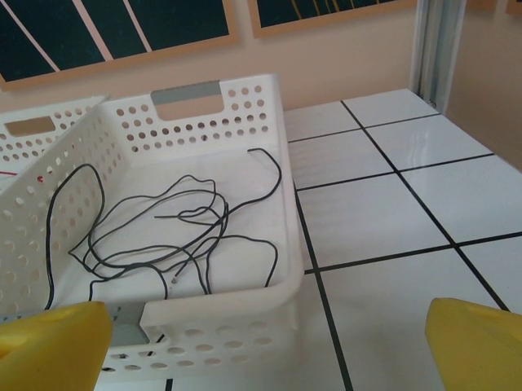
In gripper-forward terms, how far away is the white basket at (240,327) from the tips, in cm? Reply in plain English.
The remaining forward travel before the fingers are even with the white basket at (240,327) is 3.2 centimetres.
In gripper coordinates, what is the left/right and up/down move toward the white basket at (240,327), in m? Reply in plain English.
The in-plane displacement from the gripper axis to the white basket at (240,327) amounts to 0.011 metres left and 0.040 metres down.
